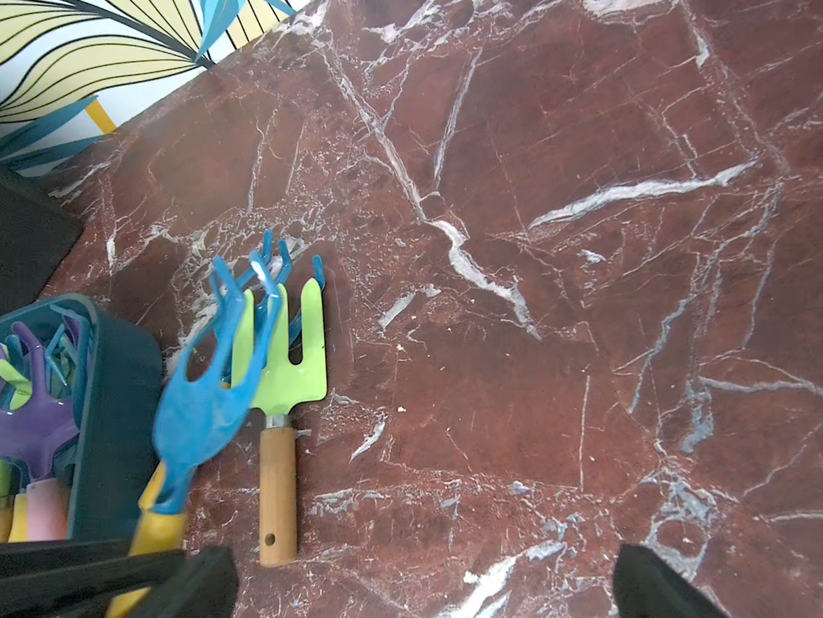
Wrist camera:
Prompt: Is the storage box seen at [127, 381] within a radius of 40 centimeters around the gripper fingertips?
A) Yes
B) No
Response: A

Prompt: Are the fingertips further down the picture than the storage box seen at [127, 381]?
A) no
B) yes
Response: B

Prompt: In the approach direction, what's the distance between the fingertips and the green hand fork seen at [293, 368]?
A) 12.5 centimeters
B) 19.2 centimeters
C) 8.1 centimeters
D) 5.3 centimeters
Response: B

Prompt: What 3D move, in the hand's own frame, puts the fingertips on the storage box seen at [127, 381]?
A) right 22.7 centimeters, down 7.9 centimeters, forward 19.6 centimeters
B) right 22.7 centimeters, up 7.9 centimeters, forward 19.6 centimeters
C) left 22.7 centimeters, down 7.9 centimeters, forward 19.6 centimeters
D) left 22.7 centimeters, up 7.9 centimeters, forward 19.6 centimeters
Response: C

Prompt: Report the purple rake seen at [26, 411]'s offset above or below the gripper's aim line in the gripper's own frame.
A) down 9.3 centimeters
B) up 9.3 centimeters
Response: A

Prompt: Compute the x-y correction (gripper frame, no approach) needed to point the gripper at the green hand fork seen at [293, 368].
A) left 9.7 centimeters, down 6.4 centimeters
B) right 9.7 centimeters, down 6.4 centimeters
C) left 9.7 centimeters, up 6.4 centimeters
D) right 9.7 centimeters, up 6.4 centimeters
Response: A

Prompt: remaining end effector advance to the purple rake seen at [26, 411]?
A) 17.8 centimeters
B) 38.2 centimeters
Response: A

